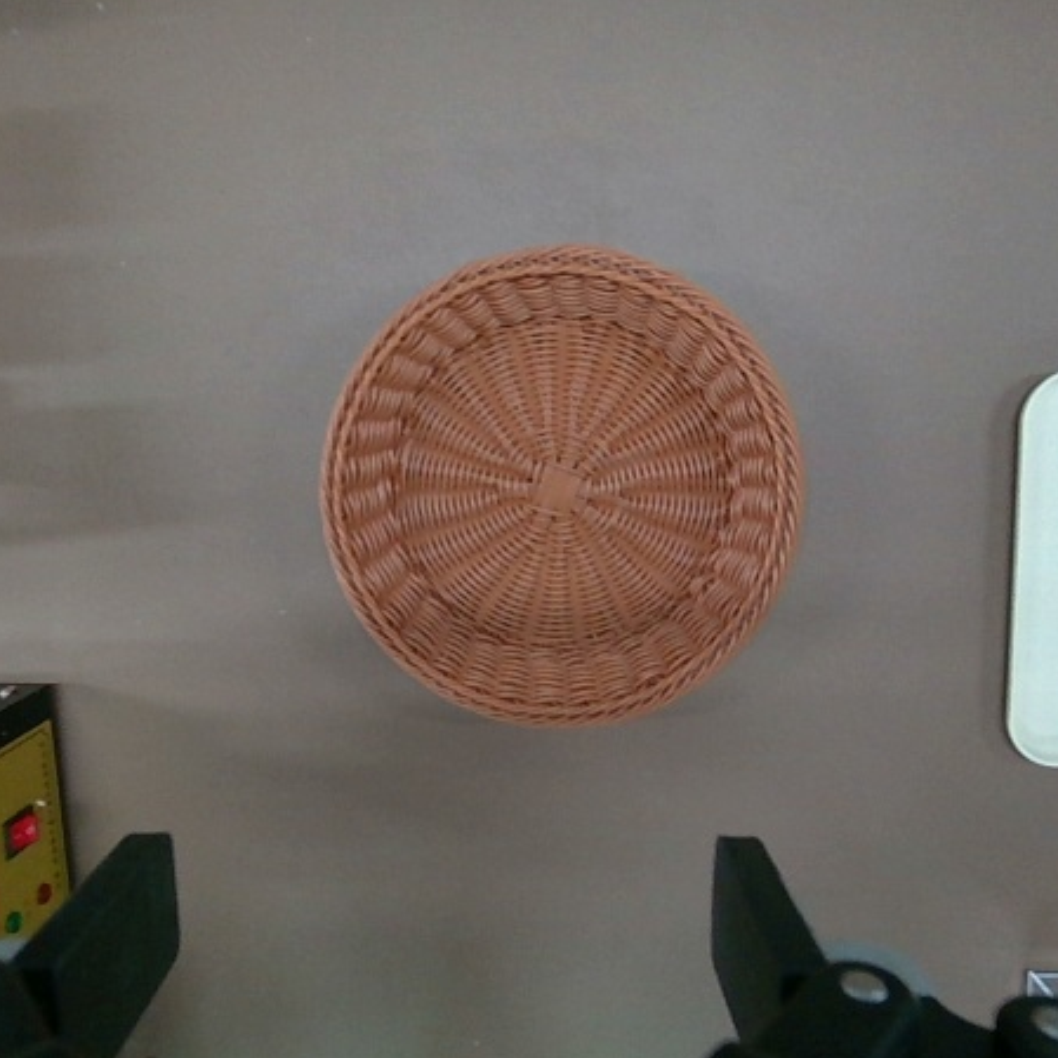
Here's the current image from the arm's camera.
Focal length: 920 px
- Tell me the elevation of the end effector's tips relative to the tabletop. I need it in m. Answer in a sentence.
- I'd estimate 0.458 m.
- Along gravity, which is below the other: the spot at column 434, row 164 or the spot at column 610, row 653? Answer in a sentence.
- It's the spot at column 434, row 164.
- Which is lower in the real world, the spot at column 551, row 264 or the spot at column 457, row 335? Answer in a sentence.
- It's the spot at column 457, row 335.
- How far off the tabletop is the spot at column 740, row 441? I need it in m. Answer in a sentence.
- Its height is 0.031 m.
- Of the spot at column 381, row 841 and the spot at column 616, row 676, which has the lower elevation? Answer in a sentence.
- The spot at column 381, row 841 is lower.
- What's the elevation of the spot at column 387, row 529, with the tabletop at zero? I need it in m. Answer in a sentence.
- It's 0.022 m up.
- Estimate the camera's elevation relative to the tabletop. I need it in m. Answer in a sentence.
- The camera is at 0.609 m.
